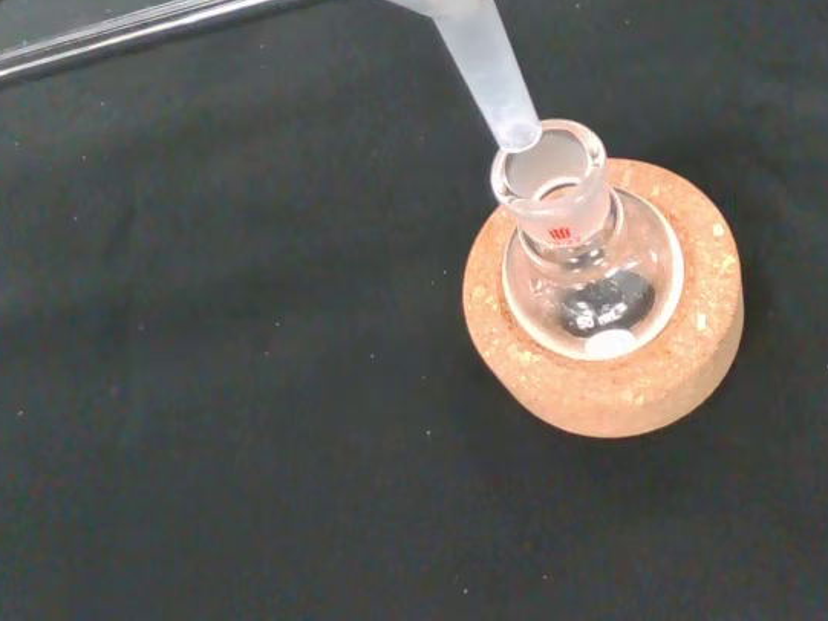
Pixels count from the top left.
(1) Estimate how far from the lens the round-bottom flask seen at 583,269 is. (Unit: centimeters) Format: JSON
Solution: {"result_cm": 24.0}
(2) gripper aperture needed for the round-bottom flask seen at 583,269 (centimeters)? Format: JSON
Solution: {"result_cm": 4.6}
